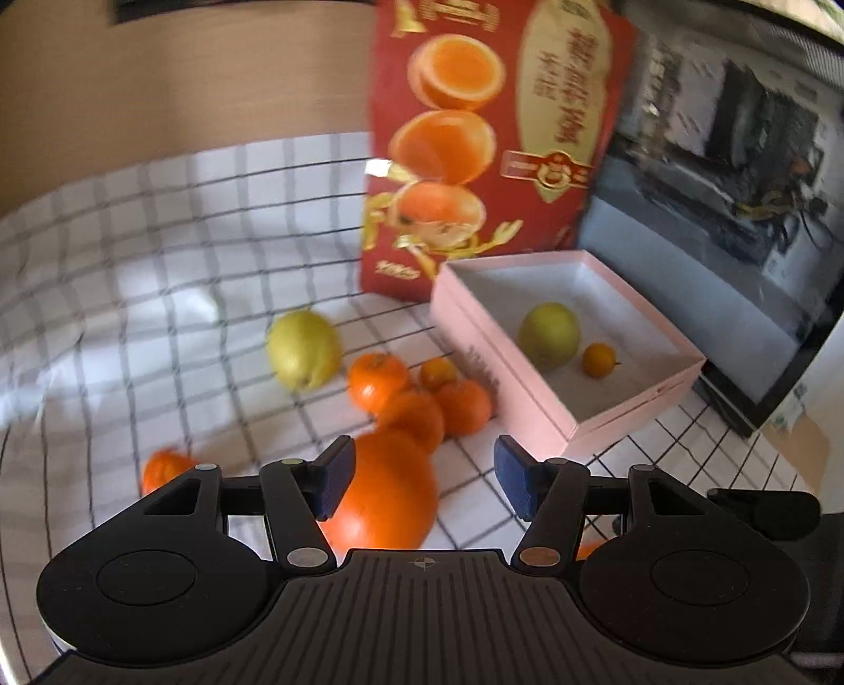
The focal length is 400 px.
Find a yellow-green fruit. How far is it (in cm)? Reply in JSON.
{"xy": [304, 348], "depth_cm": 27.3}
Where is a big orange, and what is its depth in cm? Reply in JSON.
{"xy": [385, 496], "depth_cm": 18.4}
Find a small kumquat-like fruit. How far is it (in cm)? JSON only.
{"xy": [600, 360], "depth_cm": 34.4}
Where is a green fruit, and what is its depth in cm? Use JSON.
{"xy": [549, 335], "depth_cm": 32.7}
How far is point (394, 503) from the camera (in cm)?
18.4
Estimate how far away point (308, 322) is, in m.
0.283
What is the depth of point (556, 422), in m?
0.243
